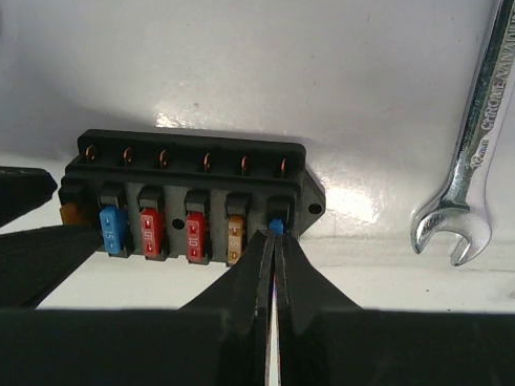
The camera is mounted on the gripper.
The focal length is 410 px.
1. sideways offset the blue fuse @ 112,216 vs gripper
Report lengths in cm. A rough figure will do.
6 left
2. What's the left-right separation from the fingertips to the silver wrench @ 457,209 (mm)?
80 right
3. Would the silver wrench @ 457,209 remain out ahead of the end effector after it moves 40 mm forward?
no
